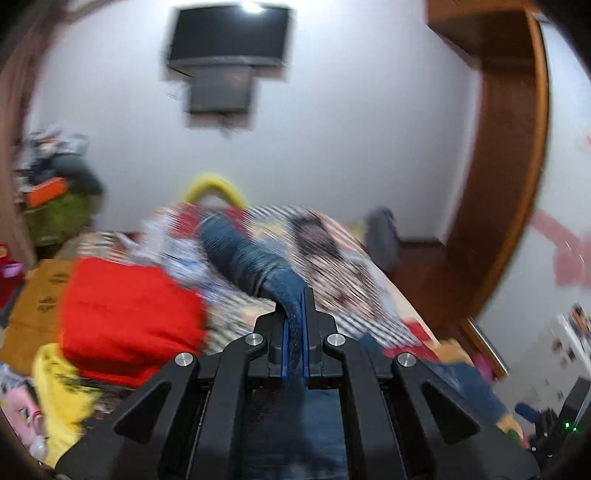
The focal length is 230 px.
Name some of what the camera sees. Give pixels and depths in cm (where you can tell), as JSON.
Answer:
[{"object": "red garment", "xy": [129, 314], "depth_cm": 26.2}, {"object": "TV", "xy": [229, 35]}]

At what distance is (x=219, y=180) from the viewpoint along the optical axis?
1.343 metres

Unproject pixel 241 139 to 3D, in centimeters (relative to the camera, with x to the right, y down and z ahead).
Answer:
(-32.9, -59.1, 125.3)

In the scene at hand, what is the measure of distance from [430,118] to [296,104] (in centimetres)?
107.2

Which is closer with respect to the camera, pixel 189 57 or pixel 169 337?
pixel 169 337

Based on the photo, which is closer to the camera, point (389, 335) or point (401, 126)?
point (389, 335)

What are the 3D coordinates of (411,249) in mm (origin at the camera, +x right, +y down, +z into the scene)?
(1056, 106, 1885)

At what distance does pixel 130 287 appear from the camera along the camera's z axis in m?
0.312

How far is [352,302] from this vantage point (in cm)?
58.1

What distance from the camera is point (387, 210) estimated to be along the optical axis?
5.127 ft

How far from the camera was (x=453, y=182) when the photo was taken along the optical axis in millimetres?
1713

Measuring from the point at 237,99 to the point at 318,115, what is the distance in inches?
19.96

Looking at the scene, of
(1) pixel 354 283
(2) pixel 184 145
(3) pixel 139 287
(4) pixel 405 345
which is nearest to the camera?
(3) pixel 139 287

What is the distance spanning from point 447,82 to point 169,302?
220.0cm

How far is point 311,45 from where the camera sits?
3.306 ft

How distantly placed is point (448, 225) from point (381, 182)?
0.971 meters

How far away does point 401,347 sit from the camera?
1.403ft

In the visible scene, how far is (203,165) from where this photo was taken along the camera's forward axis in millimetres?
1282
